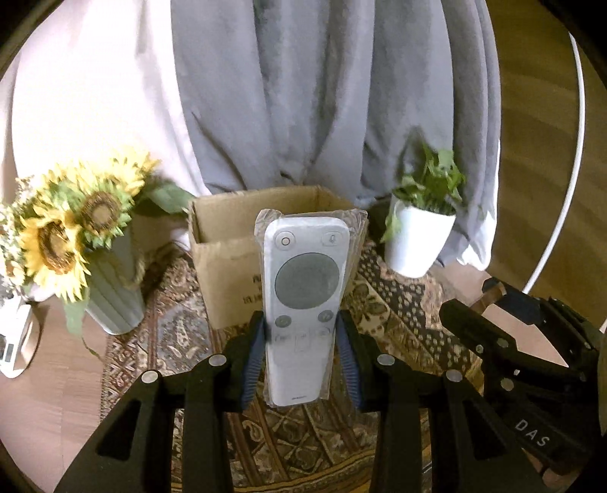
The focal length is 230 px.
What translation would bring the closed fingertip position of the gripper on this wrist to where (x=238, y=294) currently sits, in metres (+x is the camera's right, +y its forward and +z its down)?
(-0.080, 0.164, 0.014)

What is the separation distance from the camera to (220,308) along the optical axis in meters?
0.296

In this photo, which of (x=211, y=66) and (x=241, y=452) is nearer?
(x=241, y=452)

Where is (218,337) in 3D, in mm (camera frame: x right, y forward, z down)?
(-119, 310, 117)

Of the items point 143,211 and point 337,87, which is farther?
point 143,211

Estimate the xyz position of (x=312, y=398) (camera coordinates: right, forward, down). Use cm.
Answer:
(0.8, 13.9, 9.7)

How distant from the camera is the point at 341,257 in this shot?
0.329ft

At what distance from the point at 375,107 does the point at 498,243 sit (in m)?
0.456

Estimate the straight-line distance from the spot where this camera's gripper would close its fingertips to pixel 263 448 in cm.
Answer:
18.7

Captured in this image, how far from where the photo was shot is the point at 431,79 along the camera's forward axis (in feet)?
0.966

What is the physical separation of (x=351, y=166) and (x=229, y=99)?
246 millimetres

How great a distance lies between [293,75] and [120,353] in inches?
20.19

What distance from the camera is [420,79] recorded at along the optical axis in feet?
0.997

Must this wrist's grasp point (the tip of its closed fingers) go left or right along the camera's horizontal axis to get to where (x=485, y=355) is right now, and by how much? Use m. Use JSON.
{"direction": "right", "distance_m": 0.095}

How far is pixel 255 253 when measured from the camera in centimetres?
26.7

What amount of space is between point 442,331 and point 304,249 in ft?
1.192

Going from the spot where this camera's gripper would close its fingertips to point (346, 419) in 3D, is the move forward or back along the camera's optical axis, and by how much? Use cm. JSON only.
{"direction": "forward", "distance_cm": 9.1}

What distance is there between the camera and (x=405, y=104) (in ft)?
1.151

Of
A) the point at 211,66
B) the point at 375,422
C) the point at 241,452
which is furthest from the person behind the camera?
the point at 211,66

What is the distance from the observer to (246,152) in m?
0.350

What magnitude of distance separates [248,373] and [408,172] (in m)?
0.554

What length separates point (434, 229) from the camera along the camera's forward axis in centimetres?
37.2

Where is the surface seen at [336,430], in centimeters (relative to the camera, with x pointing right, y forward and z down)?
(4.1, 21.0, 19.8)

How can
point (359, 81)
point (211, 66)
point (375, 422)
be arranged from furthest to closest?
point (359, 81), point (211, 66), point (375, 422)

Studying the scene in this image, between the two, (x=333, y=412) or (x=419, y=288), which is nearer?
(x=333, y=412)

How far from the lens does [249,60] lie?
9.53 inches

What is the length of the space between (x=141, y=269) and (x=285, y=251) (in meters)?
0.300
